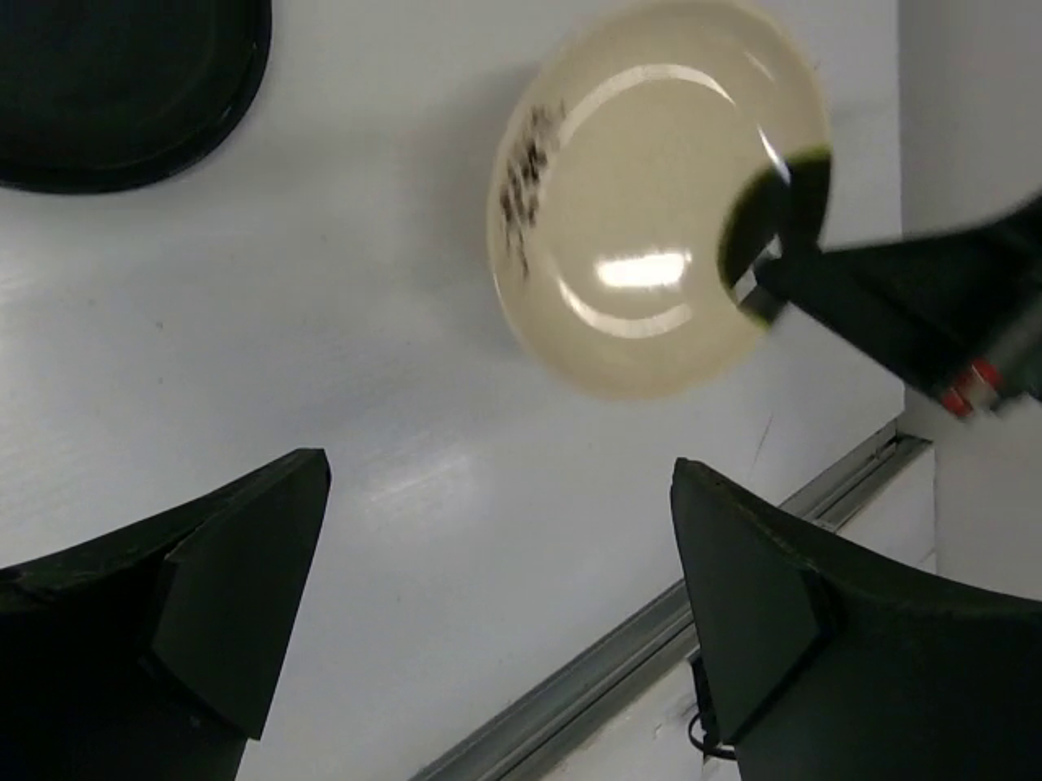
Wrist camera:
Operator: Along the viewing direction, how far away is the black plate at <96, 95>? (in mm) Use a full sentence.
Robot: The black plate at <96, 95> sits 225 mm from the camera.
